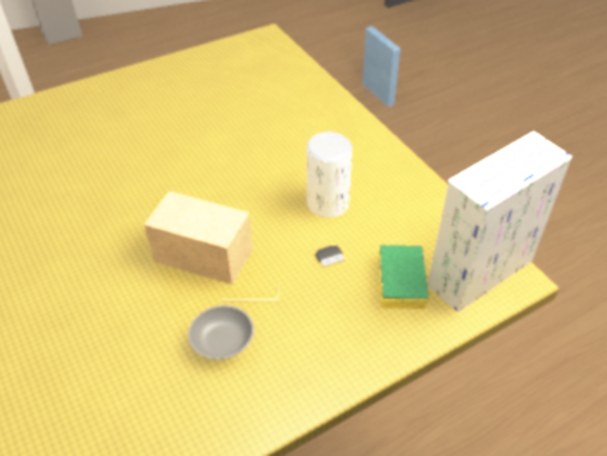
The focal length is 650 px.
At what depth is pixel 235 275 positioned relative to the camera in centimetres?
94.2

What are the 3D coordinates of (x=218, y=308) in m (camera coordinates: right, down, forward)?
(-0.115, 0.109, 0.888)

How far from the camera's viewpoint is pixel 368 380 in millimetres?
828

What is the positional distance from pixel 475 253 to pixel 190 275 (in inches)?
16.02

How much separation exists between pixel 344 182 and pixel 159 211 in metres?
0.271

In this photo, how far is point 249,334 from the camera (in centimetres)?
86.5

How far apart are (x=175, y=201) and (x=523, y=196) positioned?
47.8 cm

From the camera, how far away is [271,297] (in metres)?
0.924

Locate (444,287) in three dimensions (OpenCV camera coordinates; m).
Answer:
(0.196, 0.083, 0.901)

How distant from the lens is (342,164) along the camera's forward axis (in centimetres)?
95.7

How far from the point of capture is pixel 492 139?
2.599m

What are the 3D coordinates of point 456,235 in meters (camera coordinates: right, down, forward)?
(0.195, 0.010, 0.825)

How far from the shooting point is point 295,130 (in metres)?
1.187

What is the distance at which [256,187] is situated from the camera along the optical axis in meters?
1.083

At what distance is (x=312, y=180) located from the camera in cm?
98.6
